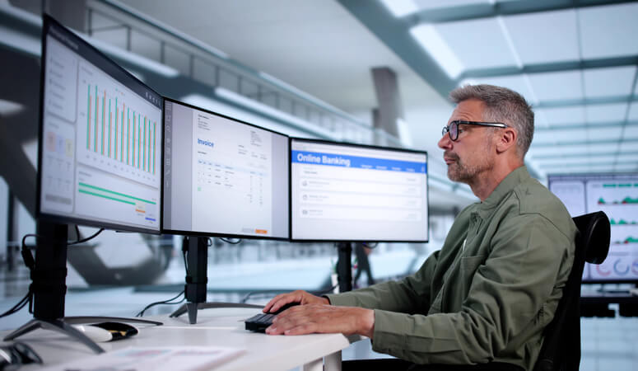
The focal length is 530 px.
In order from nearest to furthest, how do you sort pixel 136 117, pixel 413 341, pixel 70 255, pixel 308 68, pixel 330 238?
pixel 413 341
pixel 136 117
pixel 330 238
pixel 70 255
pixel 308 68

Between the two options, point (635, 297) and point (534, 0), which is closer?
point (635, 297)

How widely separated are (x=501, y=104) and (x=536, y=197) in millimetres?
351

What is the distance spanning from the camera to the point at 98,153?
3.64ft

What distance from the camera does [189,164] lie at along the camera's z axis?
1546 mm

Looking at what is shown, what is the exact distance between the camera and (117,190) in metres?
1.20

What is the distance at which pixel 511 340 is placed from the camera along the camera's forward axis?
115cm

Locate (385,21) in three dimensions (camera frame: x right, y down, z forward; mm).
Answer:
(728, -1793, 5785)

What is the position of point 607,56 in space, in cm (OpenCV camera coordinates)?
(379, -169, 696)

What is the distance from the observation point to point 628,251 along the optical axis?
246cm

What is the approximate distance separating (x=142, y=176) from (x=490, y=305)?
0.88m

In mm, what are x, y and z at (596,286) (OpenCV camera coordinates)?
(2338, 850, 4465)

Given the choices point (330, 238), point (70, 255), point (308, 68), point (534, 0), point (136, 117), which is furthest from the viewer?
point (308, 68)

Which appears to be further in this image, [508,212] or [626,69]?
[626,69]

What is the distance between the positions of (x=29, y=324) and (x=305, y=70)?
7.44 m

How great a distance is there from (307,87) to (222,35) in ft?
7.67

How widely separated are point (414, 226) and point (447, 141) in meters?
0.70

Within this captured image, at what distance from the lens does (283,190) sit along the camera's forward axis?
191 cm

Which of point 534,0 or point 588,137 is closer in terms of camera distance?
point 534,0

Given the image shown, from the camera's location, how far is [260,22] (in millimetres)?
6504

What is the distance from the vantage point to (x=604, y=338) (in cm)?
430

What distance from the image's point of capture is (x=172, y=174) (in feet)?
4.92

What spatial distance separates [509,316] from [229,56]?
23.0 ft
